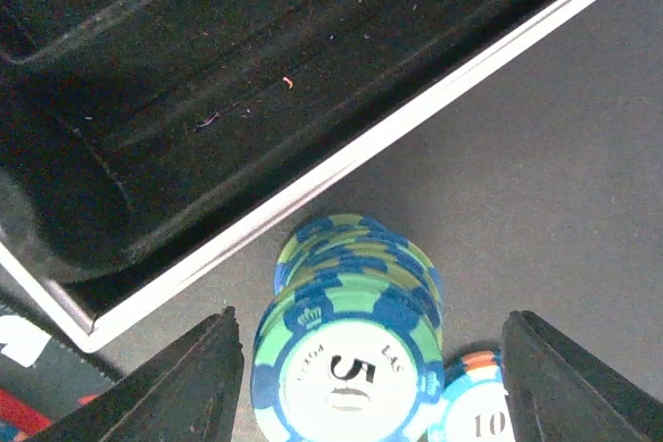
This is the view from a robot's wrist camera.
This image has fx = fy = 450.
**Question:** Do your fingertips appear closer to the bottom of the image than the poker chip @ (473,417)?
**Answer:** no

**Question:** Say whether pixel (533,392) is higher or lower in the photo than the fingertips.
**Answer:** lower

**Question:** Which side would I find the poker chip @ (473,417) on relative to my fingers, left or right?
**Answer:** right

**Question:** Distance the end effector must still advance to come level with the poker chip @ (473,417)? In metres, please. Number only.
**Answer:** 0.02

